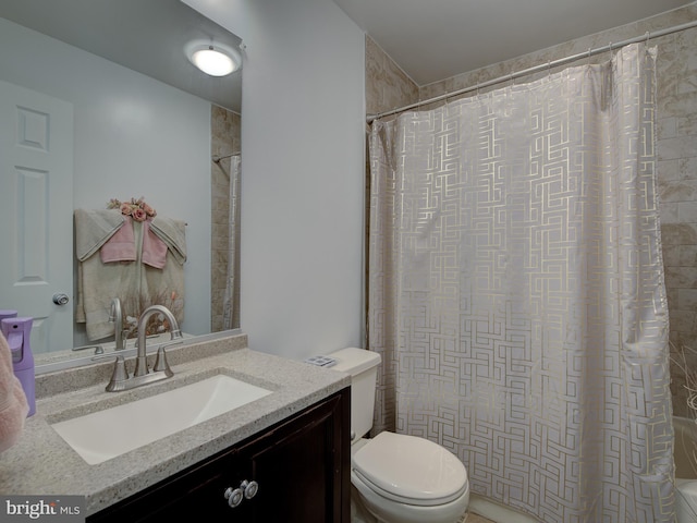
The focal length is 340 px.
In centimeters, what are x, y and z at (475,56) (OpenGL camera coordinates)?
(83, 135, -223)

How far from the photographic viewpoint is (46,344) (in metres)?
0.88

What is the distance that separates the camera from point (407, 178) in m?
1.85

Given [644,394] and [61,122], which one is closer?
[61,122]

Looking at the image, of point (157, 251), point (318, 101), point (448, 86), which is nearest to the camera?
point (157, 251)

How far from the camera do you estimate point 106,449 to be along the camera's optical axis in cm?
79

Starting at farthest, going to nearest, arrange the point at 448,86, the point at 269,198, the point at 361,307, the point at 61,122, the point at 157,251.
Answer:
the point at 448,86 → the point at 361,307 → the point at 269,198 → the point at 157,251 → the point at 61,122

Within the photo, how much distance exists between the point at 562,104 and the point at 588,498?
1640 millimetres

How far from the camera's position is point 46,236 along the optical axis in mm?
865

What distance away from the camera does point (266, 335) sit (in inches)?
55.7

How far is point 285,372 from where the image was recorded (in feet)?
3.46

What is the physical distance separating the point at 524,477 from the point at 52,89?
2192 mm

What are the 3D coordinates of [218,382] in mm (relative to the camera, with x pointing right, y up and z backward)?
(-407, -380, -1062)

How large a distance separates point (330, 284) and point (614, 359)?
1255 millimetres

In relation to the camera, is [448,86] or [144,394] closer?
[144,394]

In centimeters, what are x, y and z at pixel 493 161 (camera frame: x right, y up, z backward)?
(69, 48, -162)

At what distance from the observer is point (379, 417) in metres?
1.92

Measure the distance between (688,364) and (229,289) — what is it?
7.82ft

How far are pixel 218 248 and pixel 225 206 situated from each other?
0.16 meters

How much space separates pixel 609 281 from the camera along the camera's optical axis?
137cm

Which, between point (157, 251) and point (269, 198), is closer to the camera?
point (157, 251)

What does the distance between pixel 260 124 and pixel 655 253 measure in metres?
1.59

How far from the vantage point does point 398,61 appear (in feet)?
7.49
